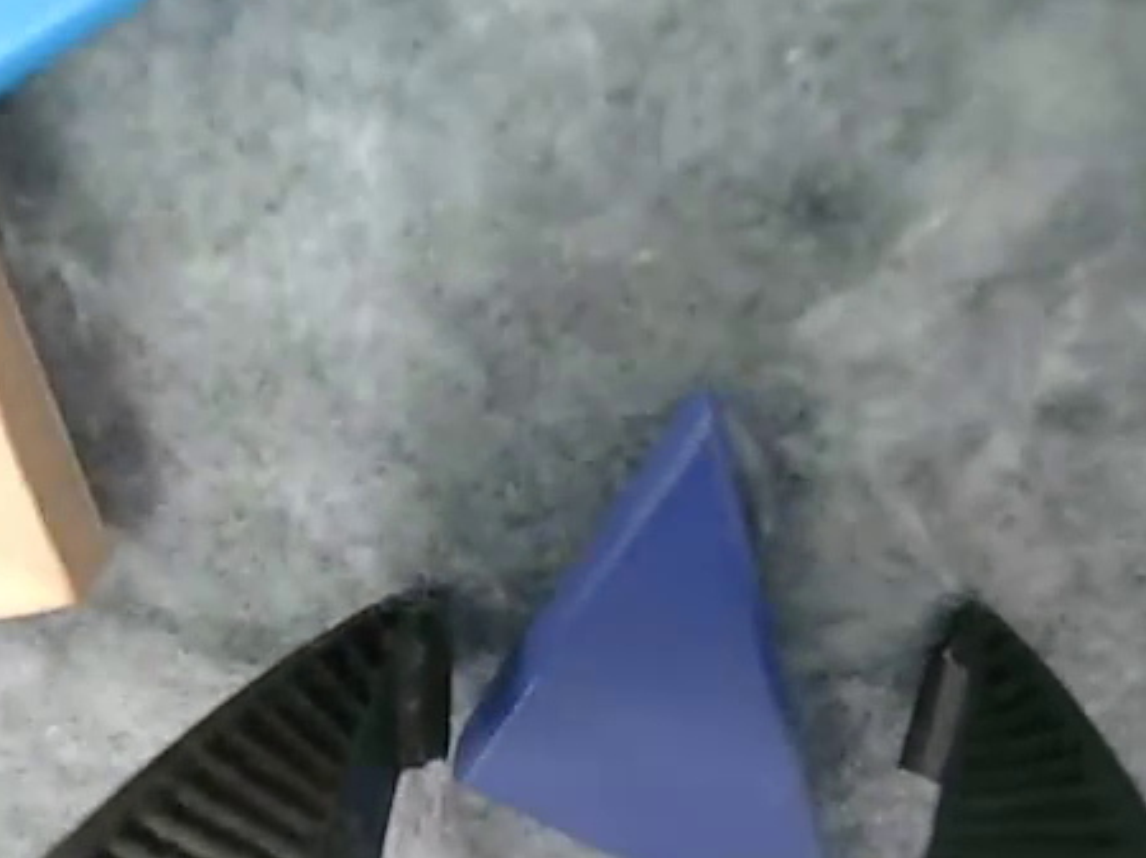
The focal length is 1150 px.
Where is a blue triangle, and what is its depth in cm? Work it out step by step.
Position in the image: (630, 726)
Endpoints: (460, 743), (777, 670)
Size in the image = √((777 - 460)² + (743 - 670)²) = 325 px
Real size ≈ 3.5 cm
Depth = focal length × real size / size in the image = 1150 × 3.5 / 325 = 12.4 cm
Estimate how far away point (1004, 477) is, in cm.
11.3
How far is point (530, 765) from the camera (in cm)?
12.4
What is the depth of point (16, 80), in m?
0.10
